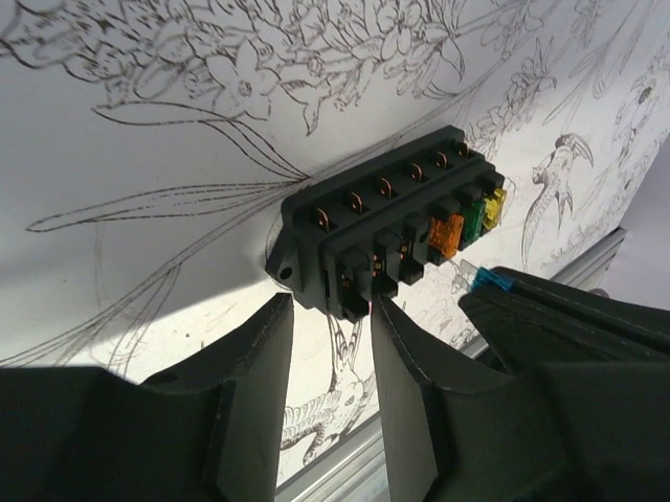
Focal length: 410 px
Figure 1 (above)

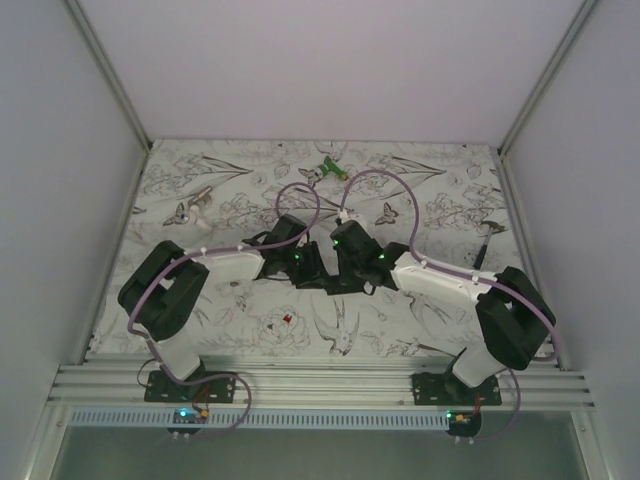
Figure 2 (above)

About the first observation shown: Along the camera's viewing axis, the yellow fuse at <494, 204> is 17.6cm out.
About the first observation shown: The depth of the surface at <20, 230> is 9.6cm.
